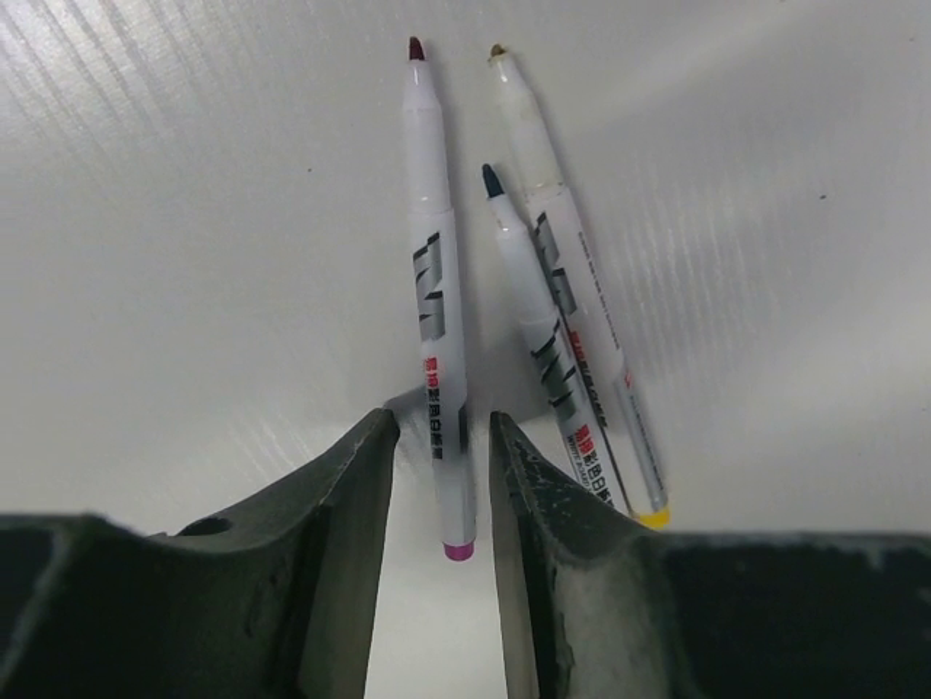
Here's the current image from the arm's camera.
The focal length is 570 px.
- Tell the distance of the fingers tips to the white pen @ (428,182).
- About 6.2 centimetres straight-line.
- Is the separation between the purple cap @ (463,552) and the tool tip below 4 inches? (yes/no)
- yes
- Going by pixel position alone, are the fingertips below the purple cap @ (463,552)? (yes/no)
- No.
